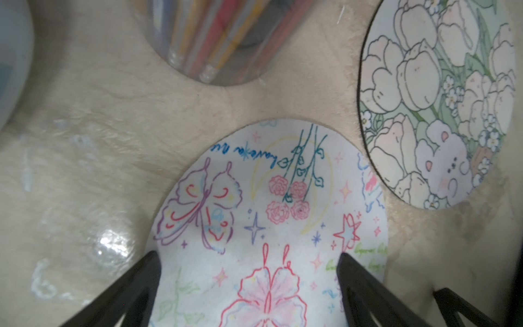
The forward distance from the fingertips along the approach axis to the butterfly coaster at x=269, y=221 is 2.1 cm.
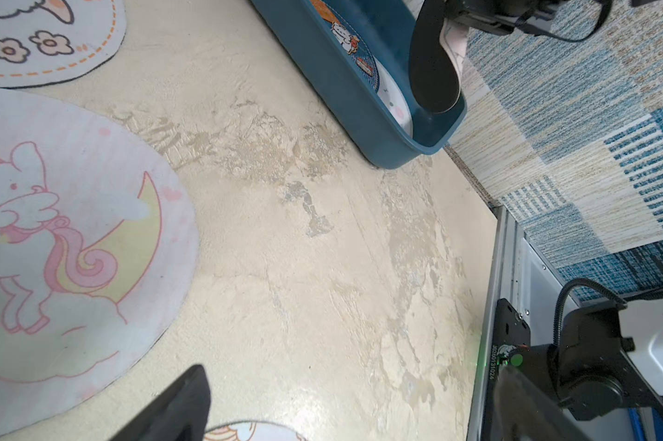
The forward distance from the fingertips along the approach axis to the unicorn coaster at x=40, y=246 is 7.9 cm.
